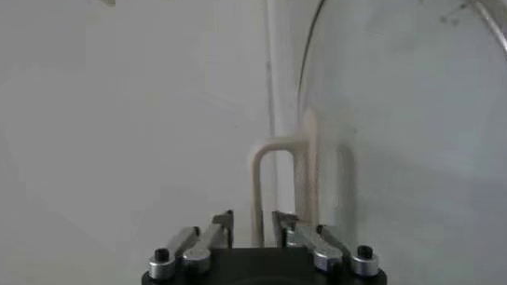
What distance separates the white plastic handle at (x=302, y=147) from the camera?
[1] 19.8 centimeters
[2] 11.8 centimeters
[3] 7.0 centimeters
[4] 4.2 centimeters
1
